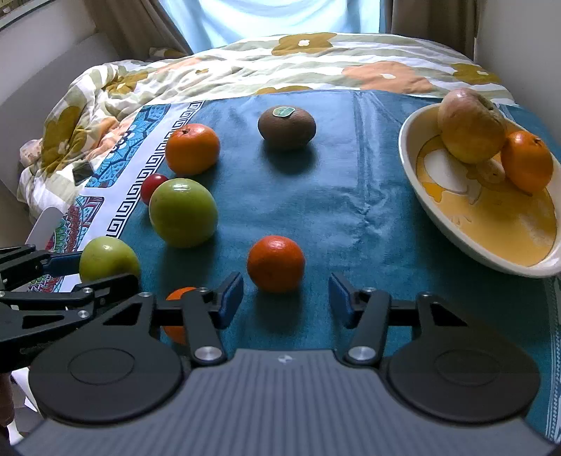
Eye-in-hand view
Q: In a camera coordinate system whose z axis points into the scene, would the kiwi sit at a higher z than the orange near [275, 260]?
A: yes
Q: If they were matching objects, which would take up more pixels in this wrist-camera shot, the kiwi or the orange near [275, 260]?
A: the orange
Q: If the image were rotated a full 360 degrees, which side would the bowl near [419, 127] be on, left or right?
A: right
